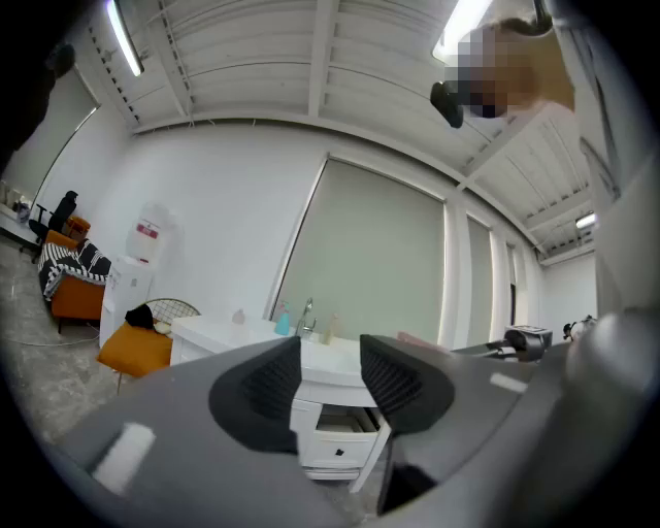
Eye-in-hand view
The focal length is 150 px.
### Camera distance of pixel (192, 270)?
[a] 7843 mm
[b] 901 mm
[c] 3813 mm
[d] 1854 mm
b

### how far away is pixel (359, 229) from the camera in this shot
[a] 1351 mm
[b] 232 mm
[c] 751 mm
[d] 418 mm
a

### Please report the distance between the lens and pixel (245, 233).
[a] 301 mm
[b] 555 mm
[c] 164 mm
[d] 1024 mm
d

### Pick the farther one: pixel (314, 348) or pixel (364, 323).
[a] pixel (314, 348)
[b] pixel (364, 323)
b

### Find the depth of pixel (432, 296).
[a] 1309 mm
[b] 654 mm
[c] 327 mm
a

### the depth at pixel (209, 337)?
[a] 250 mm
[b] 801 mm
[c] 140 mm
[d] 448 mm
d

